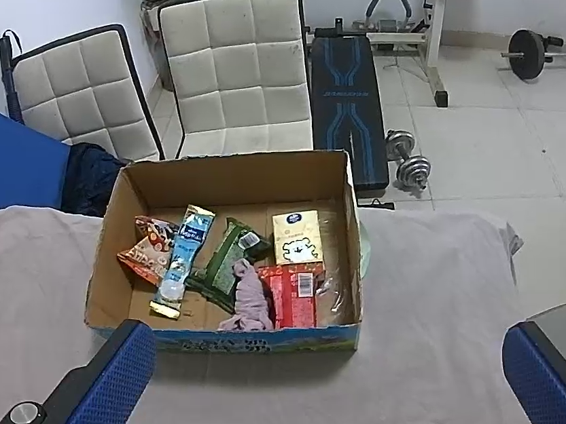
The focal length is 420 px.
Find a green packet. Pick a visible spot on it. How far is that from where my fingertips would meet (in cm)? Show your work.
Where the fingertips would meet: at (334, 315), depth: about 12.9 cm
Green packet: at (215, 280), depth: about 49.8 cm
Forward = object depth - fingertip depth = 49.8 - 12.9 = 36.9 cm
Right of the fingertips: about -14.2 cm
Down from the fingertips: about 6.3 cm
Total distance = sqrt(forward^2 + right^2 + down^2) = sqrt(36.9^2 + (-14.2)^2 + 6.3^2) = 40.0 cm
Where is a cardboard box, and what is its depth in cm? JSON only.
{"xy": [249, 188], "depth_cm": 57.0}
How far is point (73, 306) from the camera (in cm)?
49.2
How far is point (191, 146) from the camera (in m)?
1.10
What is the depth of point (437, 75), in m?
1.86
